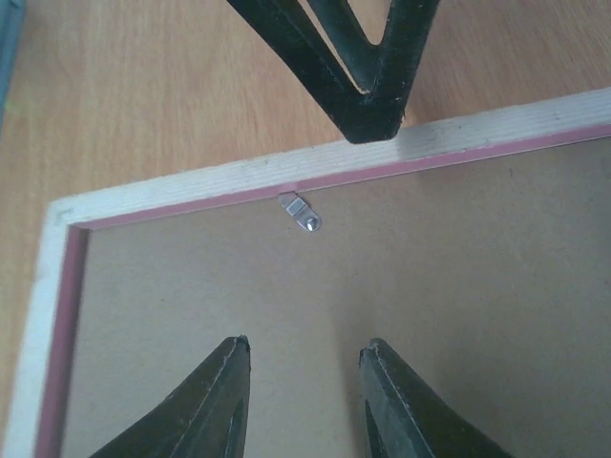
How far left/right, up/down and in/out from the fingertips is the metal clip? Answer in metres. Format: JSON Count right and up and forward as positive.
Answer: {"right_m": -0.006, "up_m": 0.009, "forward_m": 0.083}
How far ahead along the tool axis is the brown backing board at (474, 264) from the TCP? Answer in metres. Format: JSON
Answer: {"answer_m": 0.050}
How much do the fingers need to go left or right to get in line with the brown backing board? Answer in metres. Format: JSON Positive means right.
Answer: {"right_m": 0.064}
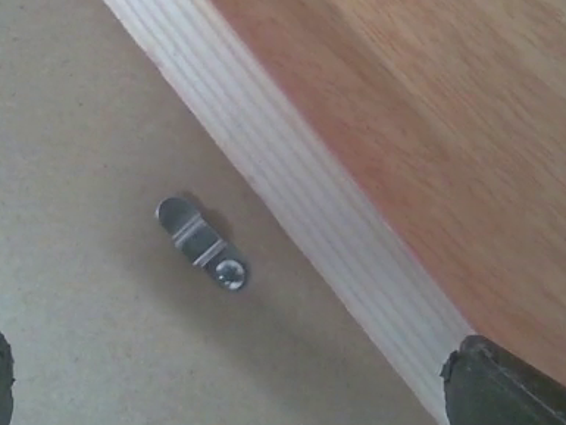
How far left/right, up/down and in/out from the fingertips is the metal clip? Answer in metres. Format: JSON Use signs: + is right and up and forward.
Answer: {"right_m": -0.010, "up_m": 0.007, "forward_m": 0.035}
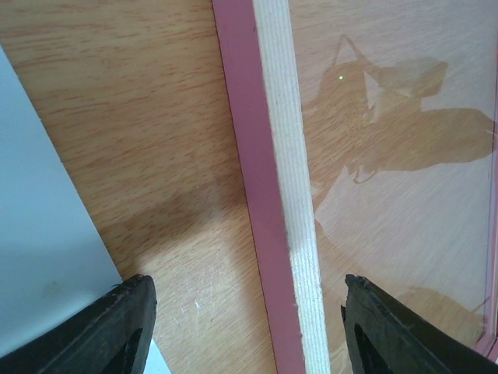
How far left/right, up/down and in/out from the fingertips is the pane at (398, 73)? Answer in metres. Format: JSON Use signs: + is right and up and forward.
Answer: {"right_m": 0.088, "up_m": 0.053, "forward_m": 0.121}
